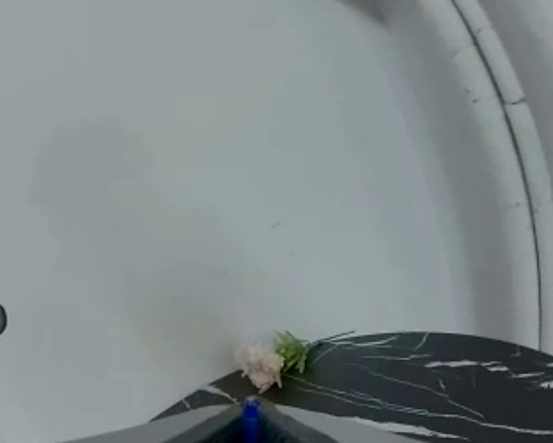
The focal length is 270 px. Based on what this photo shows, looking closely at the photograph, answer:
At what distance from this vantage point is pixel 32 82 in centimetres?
49.4

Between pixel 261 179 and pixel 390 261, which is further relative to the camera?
pixel 390 261

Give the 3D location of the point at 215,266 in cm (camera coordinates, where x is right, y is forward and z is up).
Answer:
(-13.9, 59.4, -10.2)

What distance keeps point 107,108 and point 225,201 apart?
1.193 feet

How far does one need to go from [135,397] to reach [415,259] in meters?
0.885

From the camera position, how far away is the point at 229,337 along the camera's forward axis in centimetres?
58.2

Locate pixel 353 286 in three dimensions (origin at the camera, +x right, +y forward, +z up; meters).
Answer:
(0.215, 0.714, -0.173)

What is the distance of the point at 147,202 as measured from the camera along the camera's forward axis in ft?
1.839

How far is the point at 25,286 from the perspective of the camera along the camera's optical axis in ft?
1.430

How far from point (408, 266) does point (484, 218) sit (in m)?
0.337

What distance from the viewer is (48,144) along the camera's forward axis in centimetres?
49.6

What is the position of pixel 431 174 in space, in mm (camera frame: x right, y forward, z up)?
(531, 878, 173)

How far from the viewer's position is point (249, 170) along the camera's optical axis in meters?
0.652

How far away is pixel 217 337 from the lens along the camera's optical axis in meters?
0.572

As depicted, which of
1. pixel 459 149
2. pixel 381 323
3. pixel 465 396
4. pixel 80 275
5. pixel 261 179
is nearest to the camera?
pixel 465 396

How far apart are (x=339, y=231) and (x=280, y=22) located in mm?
653

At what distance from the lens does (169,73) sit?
0.617 metres

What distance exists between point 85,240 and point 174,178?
0.796ft

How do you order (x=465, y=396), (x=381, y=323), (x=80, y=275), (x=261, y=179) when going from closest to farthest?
(x=465, y=396) < (x=80, y=275) < (x=261, y=179) < (x=381, y=323)

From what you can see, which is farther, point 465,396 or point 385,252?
point 385,252

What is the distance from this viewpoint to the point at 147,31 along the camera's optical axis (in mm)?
613

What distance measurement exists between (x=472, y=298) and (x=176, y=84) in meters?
1.196

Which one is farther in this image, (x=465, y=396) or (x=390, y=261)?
(x=390, y=261)
